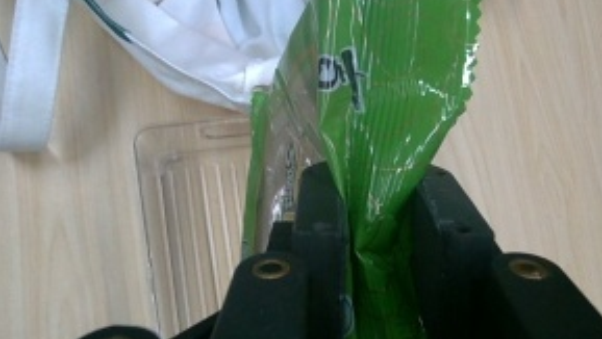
1. How far away from the viewer does the point at (444, 325) sit? I need it in cm. Reply in plain English.
Approximately 7.3 centimeters.
2. What's the depth of the point at (282, 304) in this frame? I need it in cm. Reply in plain English.
Somewhere near 6.1 centimeters.
3. Is the distance from the camera to the point at (17, 181) smaller than the distance from the camera to the point at (323, 227)? Answer yes or no.
No.
4. Going by depth from the camera, is the point at (165, 23) the nearer one relative to the point at (336, 190)? Answer yes or no.
No.
5. In this photo, does the point at (61, 263) lie less than 50 centimeters from the point the shot was taken from? Answer yes or no.
Yes.
6. Distance between the point at (336, 190) and the point at (444, 325) please
I need it in cm. Reply in plain English.
About 3.0 centimeters.
7. What's the 3D distance the point at (323, 227) to the point at (61, 263)? I need it in cm. Reply in plain English.
Close to 27.3 centimeters.
